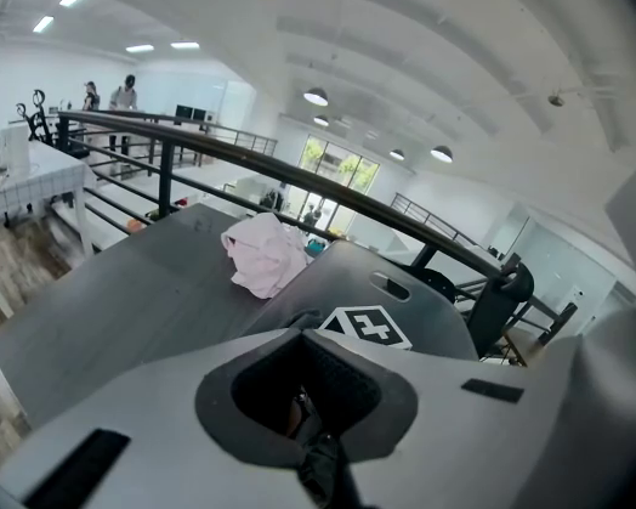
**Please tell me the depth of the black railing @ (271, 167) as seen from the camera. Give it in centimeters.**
About 69.1 centimeters

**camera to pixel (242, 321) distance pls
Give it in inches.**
About 14.4 inches

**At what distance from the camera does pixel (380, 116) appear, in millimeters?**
About 4872 millimeters

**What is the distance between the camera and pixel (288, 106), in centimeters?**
About 504.5 centimeters

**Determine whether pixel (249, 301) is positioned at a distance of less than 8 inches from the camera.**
No

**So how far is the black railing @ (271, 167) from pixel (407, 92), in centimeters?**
About 508.1 centimeters

